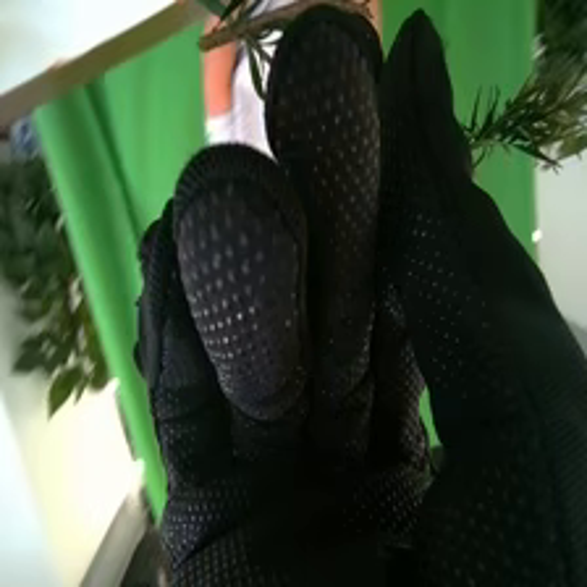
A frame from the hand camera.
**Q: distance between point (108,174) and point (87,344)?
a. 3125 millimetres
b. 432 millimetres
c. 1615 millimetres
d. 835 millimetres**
c

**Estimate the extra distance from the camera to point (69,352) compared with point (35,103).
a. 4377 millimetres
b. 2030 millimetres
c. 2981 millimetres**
b

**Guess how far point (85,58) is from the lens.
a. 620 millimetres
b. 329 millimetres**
b

